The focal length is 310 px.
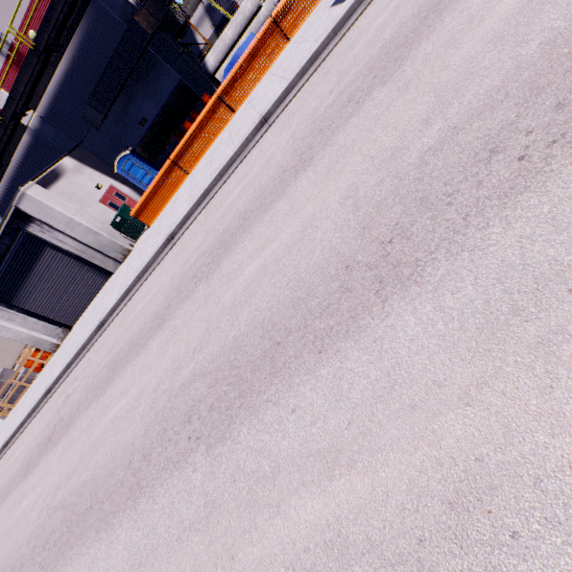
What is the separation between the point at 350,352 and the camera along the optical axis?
3.04 metres

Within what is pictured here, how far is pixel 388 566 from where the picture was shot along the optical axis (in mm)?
1995

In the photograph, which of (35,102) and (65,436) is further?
(35,102)

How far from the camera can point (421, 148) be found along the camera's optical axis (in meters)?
3.75

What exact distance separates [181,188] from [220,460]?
12.5 meters

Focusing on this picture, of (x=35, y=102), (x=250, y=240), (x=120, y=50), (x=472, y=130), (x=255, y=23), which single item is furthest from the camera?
(x=255, y=23)

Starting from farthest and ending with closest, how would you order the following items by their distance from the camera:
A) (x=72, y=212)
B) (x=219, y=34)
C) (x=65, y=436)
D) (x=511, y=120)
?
(x=219, y=34) → (x=72, y=212) → (x=65, y=436) → (x=511, y=120)

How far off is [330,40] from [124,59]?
13551 millimetres

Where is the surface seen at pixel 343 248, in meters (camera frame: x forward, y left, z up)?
(3.91, -0.72, 0.48)

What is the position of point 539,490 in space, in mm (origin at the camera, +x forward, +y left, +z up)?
(1685, -1384, -1118)

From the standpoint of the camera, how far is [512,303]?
2229mm

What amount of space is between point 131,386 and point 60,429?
513 centimetres

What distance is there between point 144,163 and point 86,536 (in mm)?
19409

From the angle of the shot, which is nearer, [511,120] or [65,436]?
[511,120]

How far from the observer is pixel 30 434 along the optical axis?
1309 cm

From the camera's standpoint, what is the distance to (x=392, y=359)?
2685mm

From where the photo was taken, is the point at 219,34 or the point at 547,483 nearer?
the point at 547,483

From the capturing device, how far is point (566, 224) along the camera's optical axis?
2.23m

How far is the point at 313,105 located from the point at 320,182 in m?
3.29

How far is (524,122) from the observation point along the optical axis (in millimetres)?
2894

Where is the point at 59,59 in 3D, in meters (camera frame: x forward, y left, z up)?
(16.60, 12.32, 12.26)

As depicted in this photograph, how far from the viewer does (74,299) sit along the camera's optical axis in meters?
17.0

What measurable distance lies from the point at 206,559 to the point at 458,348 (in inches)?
126
